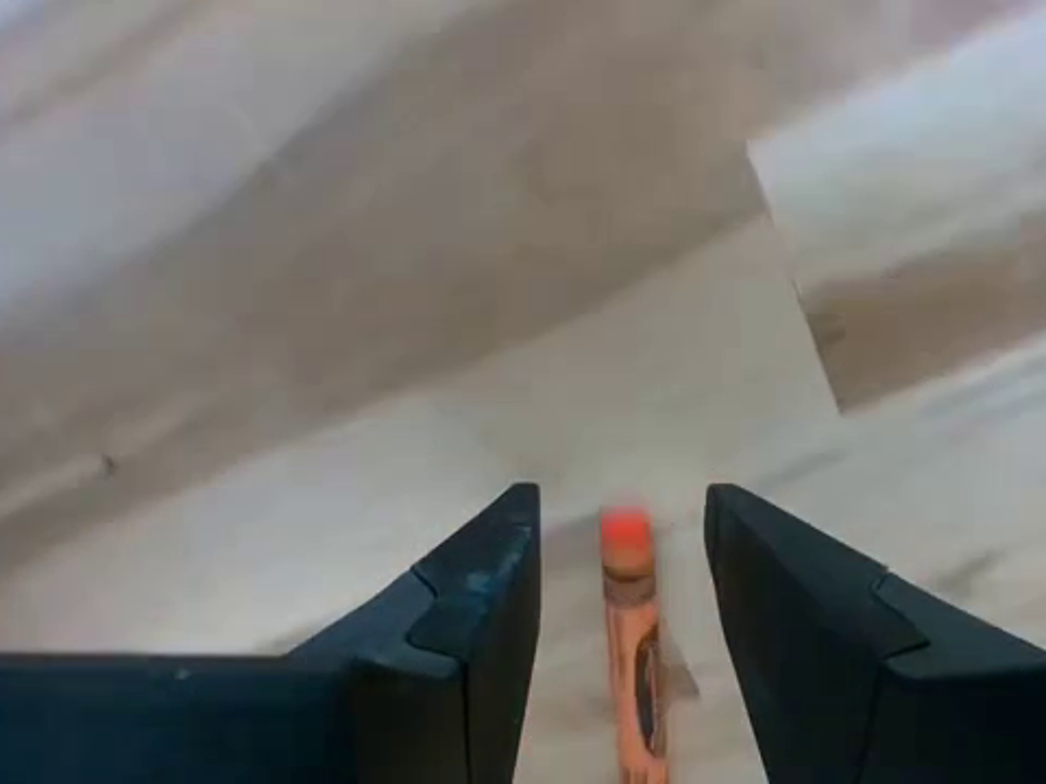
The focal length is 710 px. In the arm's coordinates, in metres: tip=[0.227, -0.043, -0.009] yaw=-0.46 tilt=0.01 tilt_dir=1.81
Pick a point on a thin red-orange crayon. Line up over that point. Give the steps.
Thin red-orange crayon: at (630, 652)
Where the gripper would land: (633, 504)
Error right in the picture ≈ 0.000 m
Error up in the picture ≈ -0.027 m
Picture right, in the arm's axes = (cos(yaw), sin(yaw)) = (cos(-0.46), sin(-0.46)) = (0.896, -0.444)
Picture up, in the arm's axes = (-sin(yaw), cos(yaw)) = (0.444, 0.896)
Move = error right × picture right + error up × picture up = 0.000 × (0.896, -0.444) + (-0.027) × (0.444, 0.896) = (-0.012, -0.024) m
New position = tip + move = (0.227, -0.043) + (-0.012, -0.024) = (0.215, -0.067) m
Distance to move = √((-0.012)² + (-0.024)²) = 0.027 m
Lined up before moving (within 0.02 m)? 0.027 ≥ 0.02, so no
